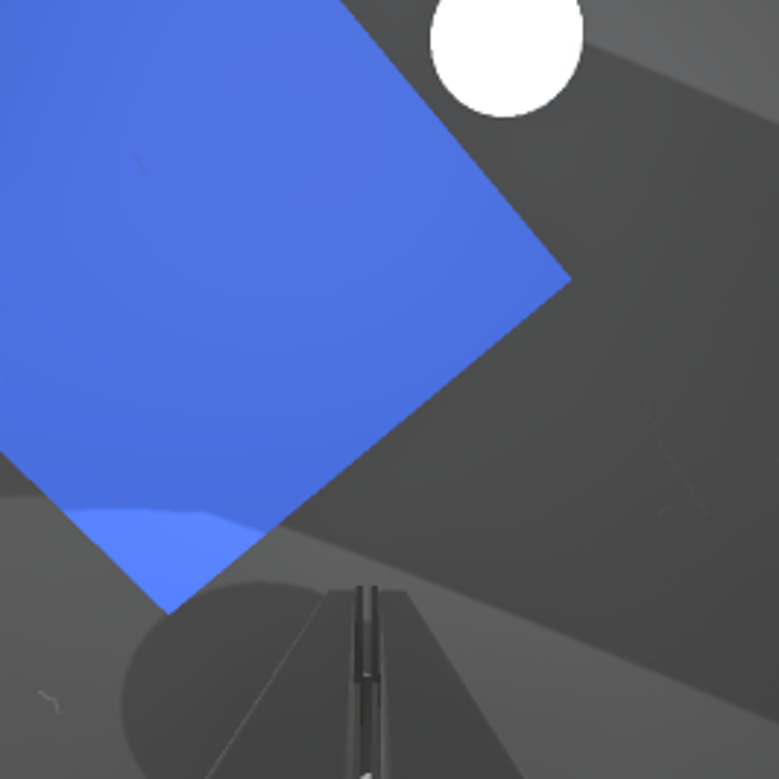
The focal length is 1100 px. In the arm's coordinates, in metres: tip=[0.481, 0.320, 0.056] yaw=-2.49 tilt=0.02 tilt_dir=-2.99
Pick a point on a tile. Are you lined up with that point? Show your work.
Tile: at (174, 226)
Spot straight below the gripper: (362, 486)
Offset right in the image ≈ -0.032 m
Offset up in the image ≈ 0.050 m
Image right, in the arm's axes = (cos(yaw), sin(yaw)) = (cos(-2.49), sin(-2.49)) = (-0.795, -0.606)
Image up, in the arm's axes = (-sin(yaw), cos(yaw)) = (0.606, -0.795)
Move = offset right × image right + offset up × image up = -0.032 × (-0.795, -0.606) + 0.050 × (0.606, -0.795) = (0.056, -0.020) m
Target = tip + move = (0.481, 0.320) + (0.056, -0.020) = (0.537, 0.300) m
Distance to move = √(0.056² + (-0.020)²) = 0.059 m
Lined up (within 0.02 m)? 0.059 ≥ 0.02, so no
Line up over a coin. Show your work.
Coin: at (508, 36)
Spot straight below the gripper: (362, 486)
Offset right in the image ≈ 0.024 m
Offset up in the image ≈ 0.081 m
Image right, in the arm's axes = (cos(yaw), sin(yaw)) = (cos(-2.49), sin(-2.49)) = (-0.795, -0.606)
Image up, in the arm's axes = (-sin(yaw), cos(yaw)) = (0.606, -0.795)
Move = offset right × image right + offset up × image up = 0.024 × (-0.795, -0.606) + 0.081 × (0.606, -0.795) = (0.030, -0.079) m
Target = tip + move = (0.481, 0.320) + (0.030, -0.079) = (0.511, 0.241) m
Distance to move = √(0.030² + (-0.079)²) = 0.085 m
Lined up to begin with (within 0.02 m)? 0.085 ≥ 0.02, so no
